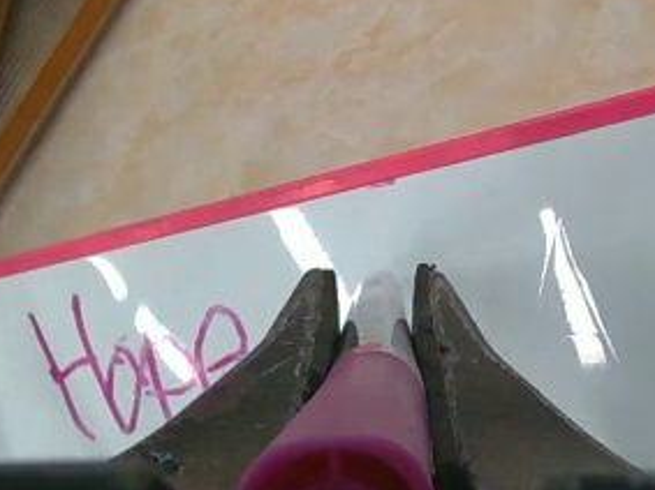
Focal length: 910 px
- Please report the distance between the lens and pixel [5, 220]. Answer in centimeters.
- 63.8 centimeters
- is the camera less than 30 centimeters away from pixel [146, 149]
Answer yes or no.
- no
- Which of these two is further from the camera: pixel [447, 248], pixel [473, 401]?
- pixel [447, 248]
